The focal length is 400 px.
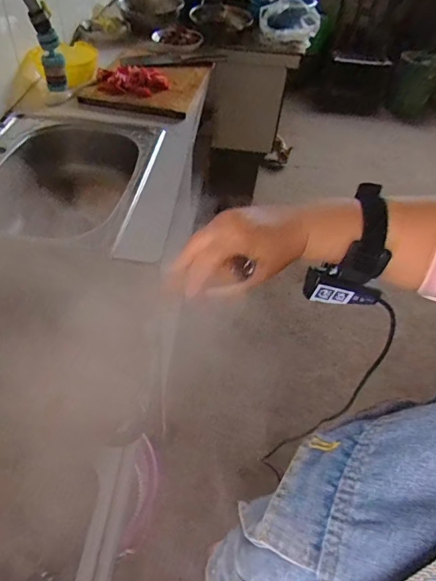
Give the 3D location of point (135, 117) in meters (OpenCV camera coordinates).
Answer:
(-0.217, -0.447, 1.048)

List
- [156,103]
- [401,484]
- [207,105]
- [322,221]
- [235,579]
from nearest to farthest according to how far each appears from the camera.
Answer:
[401,484]
[235,579]
[322,221]
[156,103]
[207,105]

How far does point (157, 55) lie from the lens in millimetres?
1322

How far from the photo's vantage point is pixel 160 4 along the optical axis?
1.494 m

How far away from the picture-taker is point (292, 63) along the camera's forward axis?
60.51 inches

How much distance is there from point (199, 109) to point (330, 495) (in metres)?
1.113

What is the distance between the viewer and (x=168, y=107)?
109.7cm

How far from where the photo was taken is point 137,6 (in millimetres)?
1514

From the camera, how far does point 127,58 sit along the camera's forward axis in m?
1.300

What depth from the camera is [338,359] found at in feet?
4.900

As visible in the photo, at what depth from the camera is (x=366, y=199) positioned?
38.5cm

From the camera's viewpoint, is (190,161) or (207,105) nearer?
(190,161)

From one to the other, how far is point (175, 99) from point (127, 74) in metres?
0.166

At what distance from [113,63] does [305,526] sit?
1420mm

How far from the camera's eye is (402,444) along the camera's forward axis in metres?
0.224

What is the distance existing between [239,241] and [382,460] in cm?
19.4

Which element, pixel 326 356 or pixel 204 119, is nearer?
pixel 326 356

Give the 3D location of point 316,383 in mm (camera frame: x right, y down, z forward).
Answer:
(345, 333, 1461)

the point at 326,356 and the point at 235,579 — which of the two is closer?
the point at 235,579

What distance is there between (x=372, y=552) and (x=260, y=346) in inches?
50.25

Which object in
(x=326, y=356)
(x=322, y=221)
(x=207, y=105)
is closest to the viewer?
(x=322, y=221)

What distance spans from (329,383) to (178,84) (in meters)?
1.090

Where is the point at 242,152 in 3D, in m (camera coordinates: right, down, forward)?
(0.105, -0.623, 1.864)
